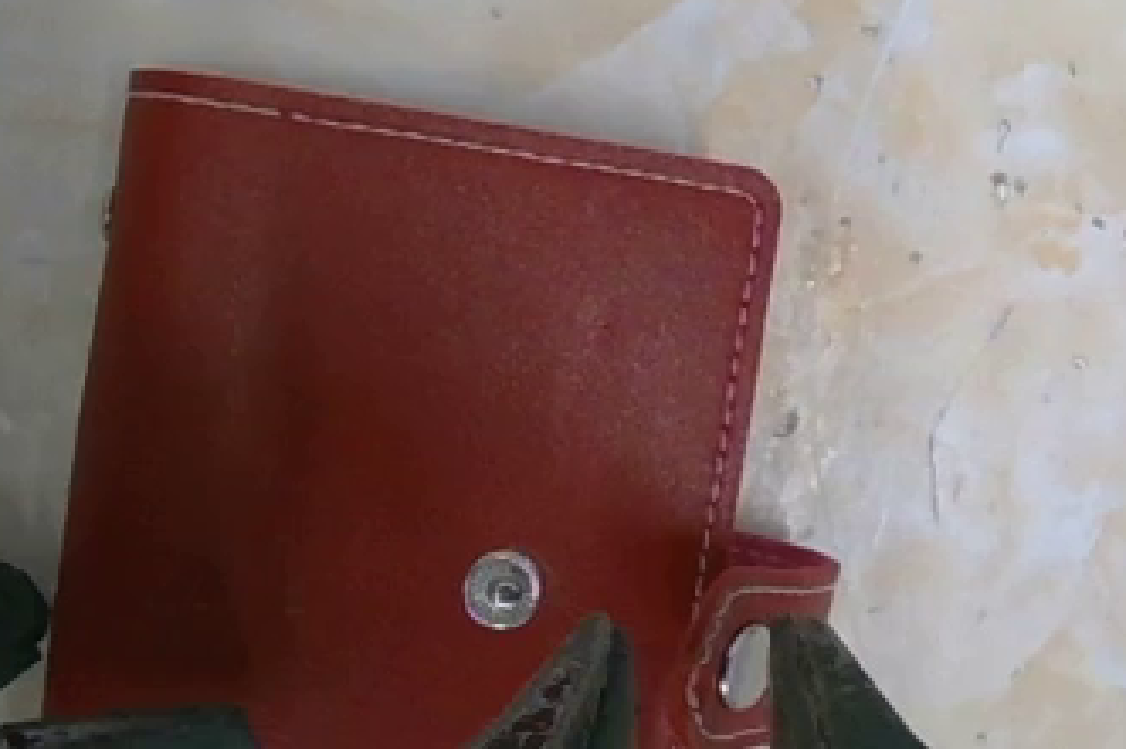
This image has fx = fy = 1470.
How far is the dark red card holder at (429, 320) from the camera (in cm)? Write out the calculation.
Actual size: about 8.5 cm
Edge pixels: (73, 488), (815, 614)
Size in the image = sqrt((815 - 73)^2 + (614 - 488)^2) = 753 px
Depth = focal length * actual size / size in the image = 1470 * 8.5 / 753 = 16.6 cm
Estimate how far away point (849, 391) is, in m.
0.196
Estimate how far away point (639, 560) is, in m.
0.171
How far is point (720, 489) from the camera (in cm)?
17.3
